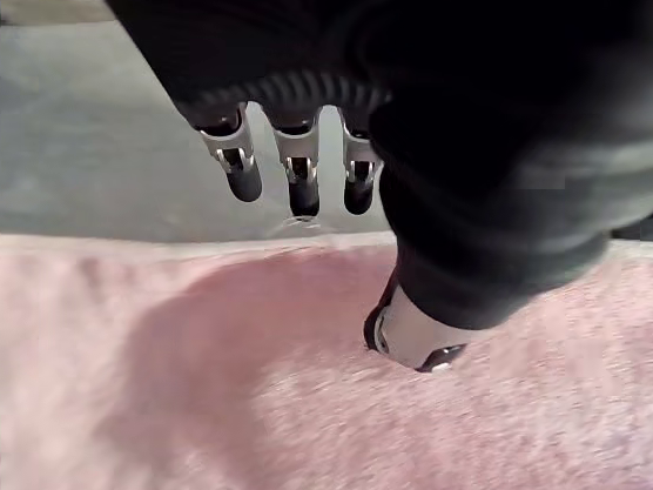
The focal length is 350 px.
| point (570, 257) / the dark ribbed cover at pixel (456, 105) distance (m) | 0.04 |
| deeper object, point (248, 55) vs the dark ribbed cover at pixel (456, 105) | point (248, 55) |
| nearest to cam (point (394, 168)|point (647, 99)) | point (647, 99) |
